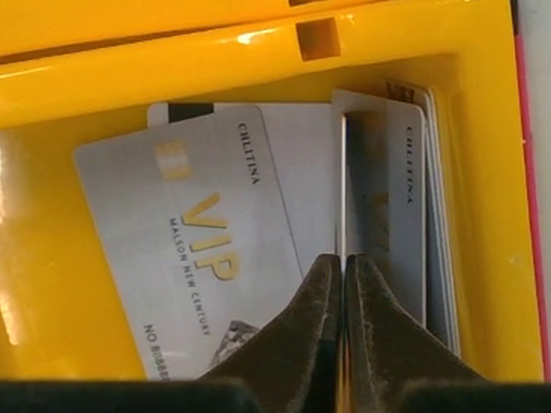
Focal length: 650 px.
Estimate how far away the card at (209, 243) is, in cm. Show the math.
Physical size ≈ 5.3 cm
Endpoints: (111, 268), (287, 224)
Size in the image = √((287 - 111)² + (268 - 224)²) = 181 px
Depth = focal length · physical size / size in the image = 650 · 5.3 / 181 = 19.0 cm
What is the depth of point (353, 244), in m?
0.180
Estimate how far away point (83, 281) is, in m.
0.192
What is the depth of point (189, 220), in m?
0.191
